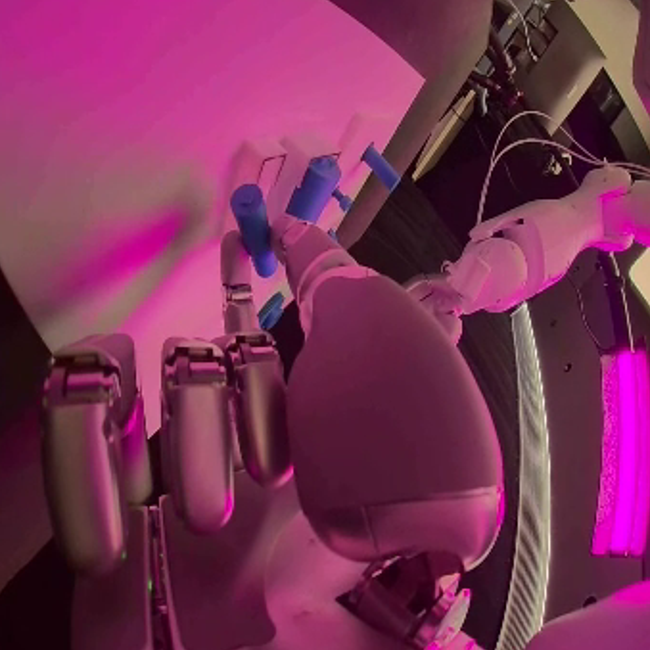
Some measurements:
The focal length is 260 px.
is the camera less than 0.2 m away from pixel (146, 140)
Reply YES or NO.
YES
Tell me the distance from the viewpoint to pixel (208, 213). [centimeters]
Around 12.0 cm.
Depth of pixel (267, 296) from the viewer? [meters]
Roughly 0.332 m.
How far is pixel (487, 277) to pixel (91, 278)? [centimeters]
I get 40.4 cm.
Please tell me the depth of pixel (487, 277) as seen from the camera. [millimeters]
It's about 319 mm away.
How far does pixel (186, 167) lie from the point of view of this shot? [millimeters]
88 mm, roughly.
